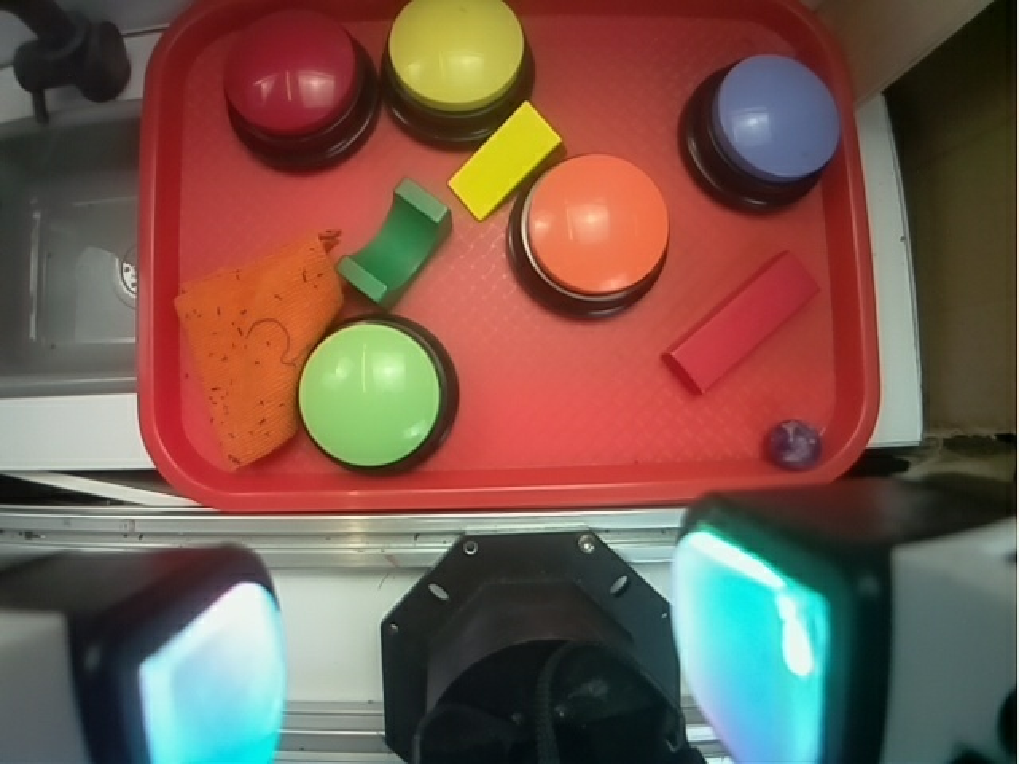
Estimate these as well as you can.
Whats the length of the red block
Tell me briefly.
95 millimeters.

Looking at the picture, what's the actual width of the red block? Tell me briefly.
31 millimeters wide.

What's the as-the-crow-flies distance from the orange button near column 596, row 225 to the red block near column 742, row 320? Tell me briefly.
I get 98 millimeters.

